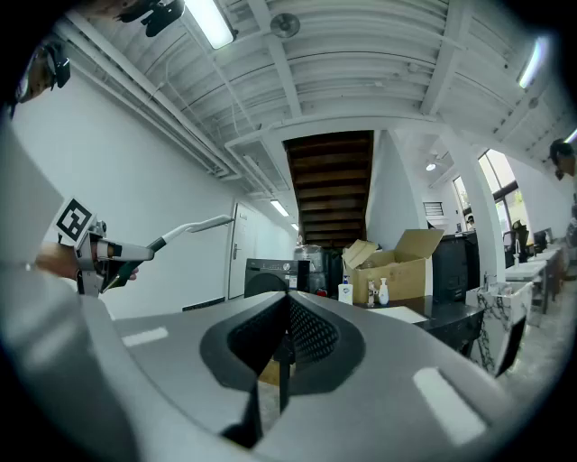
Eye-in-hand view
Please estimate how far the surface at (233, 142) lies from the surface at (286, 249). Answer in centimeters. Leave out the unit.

432.2

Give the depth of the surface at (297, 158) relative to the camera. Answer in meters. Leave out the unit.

1.971

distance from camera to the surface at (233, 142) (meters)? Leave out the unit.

1.506

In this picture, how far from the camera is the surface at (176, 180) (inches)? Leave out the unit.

59.4

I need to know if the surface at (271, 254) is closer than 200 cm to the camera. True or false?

False.

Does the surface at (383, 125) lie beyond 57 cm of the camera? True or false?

True.

